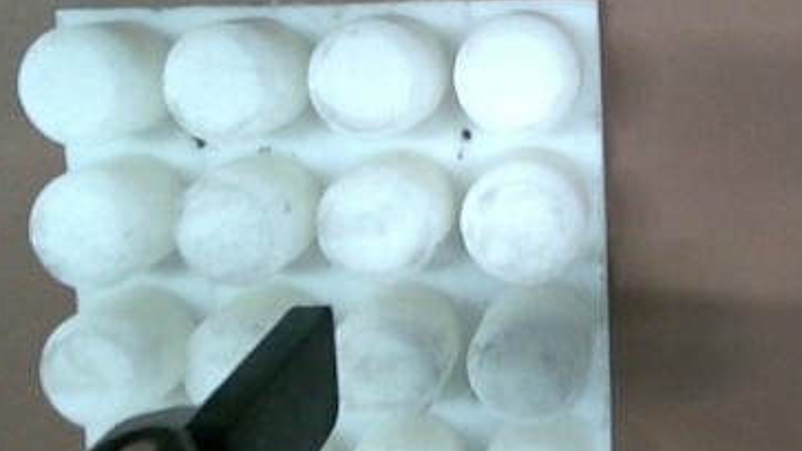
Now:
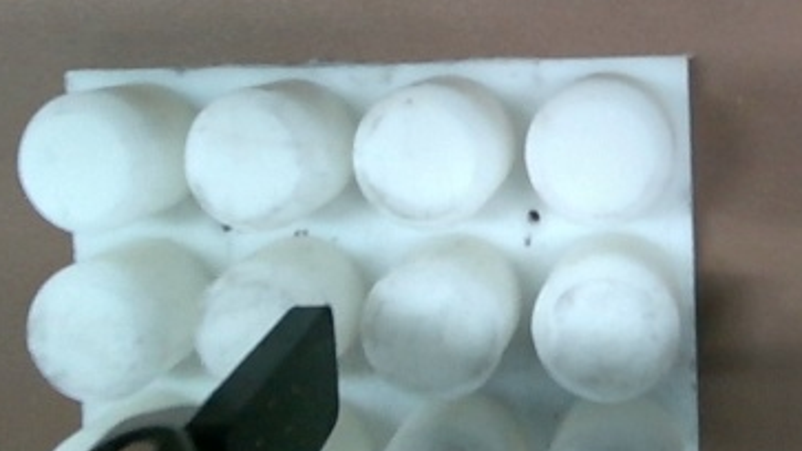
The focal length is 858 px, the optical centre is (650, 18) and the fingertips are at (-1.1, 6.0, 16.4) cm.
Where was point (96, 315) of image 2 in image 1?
[88, 214]
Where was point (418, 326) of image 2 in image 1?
[364, 221]
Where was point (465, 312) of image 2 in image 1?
[403, 210]
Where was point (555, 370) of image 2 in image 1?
[480, 257]
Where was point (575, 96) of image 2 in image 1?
[497, 28]
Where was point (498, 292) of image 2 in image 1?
[432, 195]
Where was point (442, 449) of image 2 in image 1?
[386, 324]
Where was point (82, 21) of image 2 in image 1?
out of view
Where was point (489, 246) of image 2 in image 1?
[426, 158]
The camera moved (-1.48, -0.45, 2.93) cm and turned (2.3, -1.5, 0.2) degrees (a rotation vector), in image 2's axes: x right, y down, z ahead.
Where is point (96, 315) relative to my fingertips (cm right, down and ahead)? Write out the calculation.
Match in image 1: (88, 214)
Lens distortion: small
Without the rotation = (88, 214) rotated by (-2.3, 1.5, -0.2) degrees = (115, 249)
Shift in y = 249 - 315 = -66 px
Pixels from centre = 249 - 18 = 231 px
Depth = (focal length * move down - pixels from centre * move ahead) / shift = (858 * (-0.45) - 231 * 2.93) / (-66) = (-386.1 - 676.83) / (-66) = -1062.93 / (-66) = 16.1 cm
Right of the camera ≈ -10.6 cm
Down from the camera ≈ 5.6 cm
From the fingertips = (right, down, depth) - fingertips = (-10.6, 5.6, 16.1) - (-1.1, 6.0, 16.4) = (-9.5, -0.4, -0.3) cm
Between the fingers? no
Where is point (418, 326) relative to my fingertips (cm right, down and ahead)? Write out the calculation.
Match in image 1: (364, 221)
Lens distortion: small
Without the rotation = (364, 221) rotated by (-2.3, 1.5, -0.2) degrees = (387, 257)
Shift in y = 257 - 326 = -69 px
Pixels from centre = 257 - 18 = 239 px
Depth = (focal length * move down - pixels from centre * move ahead) / shift = (858 * (-0.45) - 239 * 2.93) / (-69) = (-386.1 - 700.27) / (-69) = -1086.37 / (-69) = 15.7 cm
Right of the camera = (x - centre x) * depth / focal length = (418 - 650) * 15.7 / 858 = -4.2 cm
Down from the camera = (y - centre y) * depth / focal length = (326 - 18) * 15.7 / 858 = 5.6 cm
From the fingertips = (right, down, depth) - fingertips = (-4.2, 5.6, 15.7) - (-1.1, 6.0, 16.4) = (-3.1, -0.4, -0.7) cm
Between the fingers? maybe
